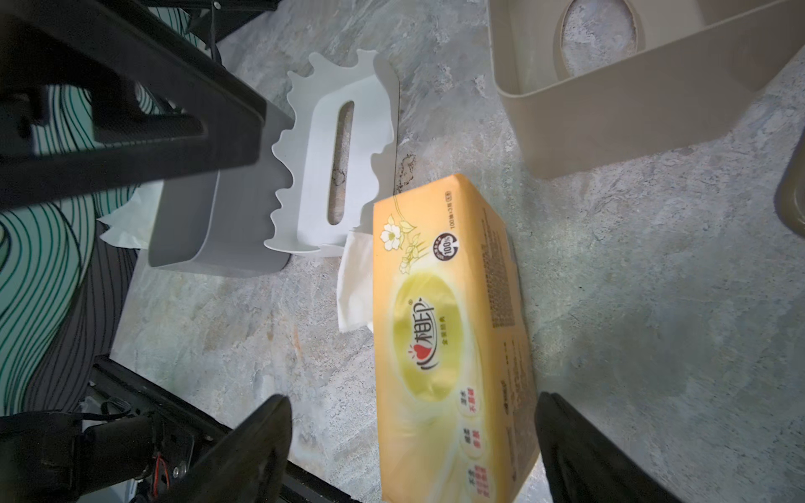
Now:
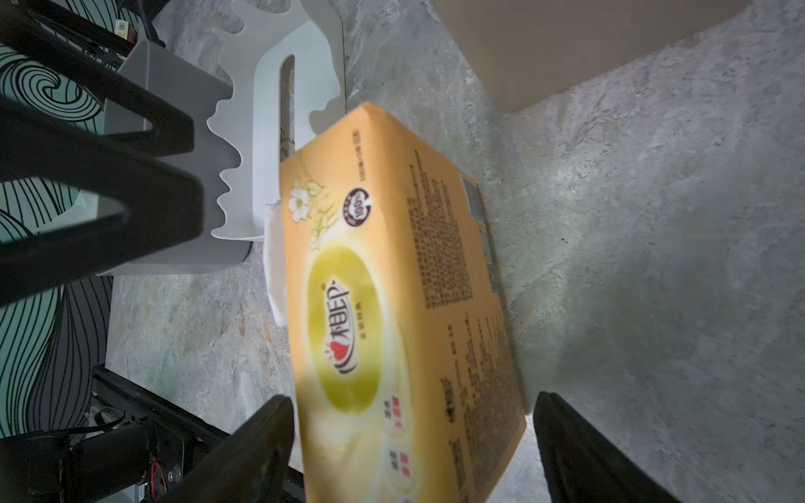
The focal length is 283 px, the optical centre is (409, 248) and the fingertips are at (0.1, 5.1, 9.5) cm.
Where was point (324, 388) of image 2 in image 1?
[406, 380]
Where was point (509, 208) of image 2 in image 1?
[536, 257]
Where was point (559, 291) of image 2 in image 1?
[575, 330]
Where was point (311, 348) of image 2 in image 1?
[395, 348]
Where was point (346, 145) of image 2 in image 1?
[440, 201]
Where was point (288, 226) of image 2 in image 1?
[379, 252]
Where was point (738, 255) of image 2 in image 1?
[719, 316]
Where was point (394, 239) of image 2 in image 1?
[474, 274]
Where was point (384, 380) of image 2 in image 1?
[462, 376]
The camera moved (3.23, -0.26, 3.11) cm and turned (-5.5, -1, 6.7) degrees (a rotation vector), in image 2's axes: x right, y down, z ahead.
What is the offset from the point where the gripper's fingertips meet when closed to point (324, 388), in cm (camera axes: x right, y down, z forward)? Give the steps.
Same point in image 1: (406, 380)
Lens distortion: small
With the camera's turn undone = (406, 380) rotated by (5.5, 1, -6.7) degrees = (424, 348)
Parallax in x = 424 - 324 = 100 px
Pixels from centre = 424 - 409 = 15 px
Depth = (focal length × move right - pixels from centre × move ahead) / parallax = (283 × 3.23 - 15 × 3.11) / 100 = (914.09 - 46.65) / 100 = 867.44 / 100 = 8.7 cm
Right of the camera ≈ -2.6 cm
Down from the camera ≈ 4.0 cm
Offset = (right, down, depth) - fingertips = (-2.6, 4.0, 8.7) - (0.1, 5.1, 9.5) = (-2.7, -1.1, -0.8) cm
Between the fingers? maybe
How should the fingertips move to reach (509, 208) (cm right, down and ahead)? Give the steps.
Same point in image 1: (536, 257)
Lens distortion: small
With the camera's turn undone = (536, 257) rotated by (5.5, 1, -6.7) degrees = (541, 214)
Parallax in x = 541 - 509 = 32 px
Pixels from centre = 541 - 409 = 132 px
Depth = (focal length × move right - pixels from centre × move ahead) / parallax = (283 × 3.23 - 132 × 3.11) / 32 = (914.09 - 410.52) / 32 = 503.57 / 32 = 15.7 cm
Right of the camera ≈ 5.5 cm
Down from the camera ≈ -2.0 cm
Offset = (right, down, depth) - fingertips = (5.5, -2.0, 15.7) - (0.1, 5.1, 9.5) = (5.4, -7.1, 6.2) cm
Between the fingers? no
